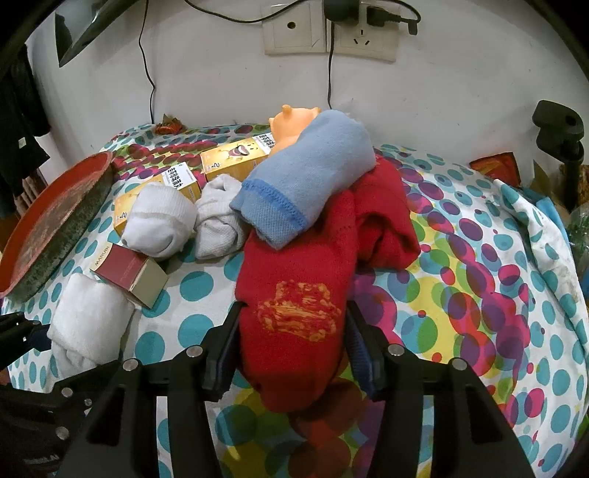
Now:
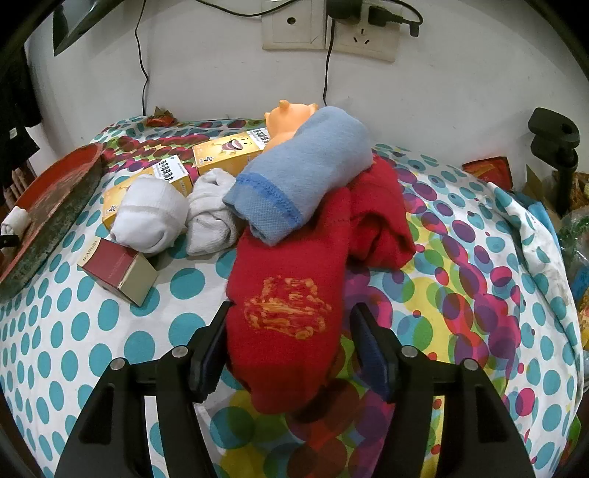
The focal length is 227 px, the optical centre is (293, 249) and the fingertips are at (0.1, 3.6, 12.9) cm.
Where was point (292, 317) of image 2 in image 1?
[306, 320]
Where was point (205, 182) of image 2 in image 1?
[213, 188]
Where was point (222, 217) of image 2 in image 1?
[229, 221]
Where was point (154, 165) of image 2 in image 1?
[164, 172]
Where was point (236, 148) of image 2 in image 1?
[242, 154]
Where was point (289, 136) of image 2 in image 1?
[292, 141]
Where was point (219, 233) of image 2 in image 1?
[226, 237]
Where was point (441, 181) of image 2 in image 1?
[448, 180]
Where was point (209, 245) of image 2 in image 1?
[217, 248]
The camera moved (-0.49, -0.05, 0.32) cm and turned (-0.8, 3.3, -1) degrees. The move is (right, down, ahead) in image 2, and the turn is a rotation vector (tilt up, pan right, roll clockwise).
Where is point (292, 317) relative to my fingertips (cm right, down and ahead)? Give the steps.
Match in image 1: (306, 320)
Lens distortion: small
Corrected for the turn = (306, 320) rotated by (0.8, -3.3, 1) degrees = (292, 317)
Shift in x = 292 − 292 = 0 px, too small to triangulate
Depth by eye ≈ 7.9 cm
Right of the camera = (x − centre x) × depth / focal length = (292 − 293) × 7.9 / 227 = 0.0 cm
Down from the camera = (y − centre y) × depth / focal length = (317 − 249) × 7.9 / 227 = 2.4 cm
From the fingertips = (right, down, depth) − fingertips = (0.0, 2.4, 7.9) − (0.1, 3.6, 12.9) = (-0.1, -1.2, -5.0) cm
Between the fingers? no
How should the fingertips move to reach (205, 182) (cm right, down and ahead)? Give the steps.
Match in image 1: (213, 188)
Lens distortion: small
Corrected for the turn = (213, 188) rotated by (0.8, -3.3, 1) degrees = (199, 182)
Shift in x = 199 − 205 = -6 px, too small to triangulate
Depth by eye ≈ 16.1 cm
Right of the camera ≈ -6.8 cm
Down from the camera ≈ -5.2 cm
From the fingertips = (right, down, depth) − fingertips = (-6.8, -5.2, 16.1) − (0.1, 3.6, 12.9) = (-6.9, -8.8, 3.2) cm
Between the fingers? no
